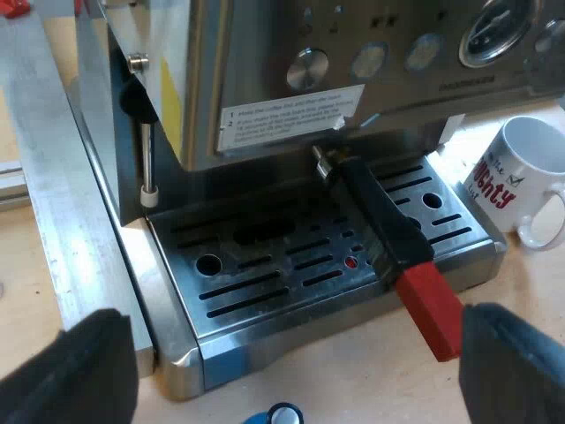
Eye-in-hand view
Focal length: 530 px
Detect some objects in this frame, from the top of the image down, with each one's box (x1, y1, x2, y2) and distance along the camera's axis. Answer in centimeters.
1. silver espresso machine: [73, 0, 565, 399]; 21.6 cm
2. metal bar: [0, 11, 154, 376]; 39.1 cm
3. white mug: [465, 117, 565, 250]; 50.5 cm
4. metal bar: [141, 124, 155, 193]; 34.3 cm
5. metal bar: [0, 161, 22, 175]; 45.6 cm
6. metal bar: [0, 173, 28, 201]; 44.8 cm
7. metal bar: [0, 196, 31, 212]; 46.1 cm

